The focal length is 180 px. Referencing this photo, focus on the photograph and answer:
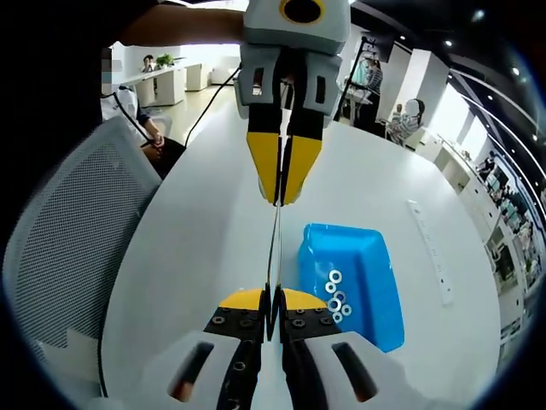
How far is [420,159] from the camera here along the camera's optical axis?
68.7cm

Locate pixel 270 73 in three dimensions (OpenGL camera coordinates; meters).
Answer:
(-0.002, 0.098, -0.104)

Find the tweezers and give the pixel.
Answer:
[273,248]

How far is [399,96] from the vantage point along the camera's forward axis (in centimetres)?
272.9

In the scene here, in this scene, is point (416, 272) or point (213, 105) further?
point (213, 105)

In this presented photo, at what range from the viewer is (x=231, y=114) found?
54.1cm

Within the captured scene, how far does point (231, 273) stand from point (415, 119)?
7.063ft

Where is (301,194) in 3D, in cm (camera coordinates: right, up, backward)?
(5.1, 2.7, -33.1)

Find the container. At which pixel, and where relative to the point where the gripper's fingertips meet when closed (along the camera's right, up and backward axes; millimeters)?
[366, 295], offset (128, -61, -86)

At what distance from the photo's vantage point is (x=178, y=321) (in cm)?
15.7

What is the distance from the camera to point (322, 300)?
0.668 ft

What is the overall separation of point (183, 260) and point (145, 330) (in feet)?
0.37

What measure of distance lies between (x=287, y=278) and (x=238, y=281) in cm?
6.3

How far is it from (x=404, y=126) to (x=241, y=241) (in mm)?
2108

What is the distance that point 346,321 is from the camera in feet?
0.61

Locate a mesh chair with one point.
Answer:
[69,231]

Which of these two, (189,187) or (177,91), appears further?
(177,91)

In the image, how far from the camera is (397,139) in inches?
62.61

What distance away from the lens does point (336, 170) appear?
410 mm

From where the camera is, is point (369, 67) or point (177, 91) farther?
point (177, 91)
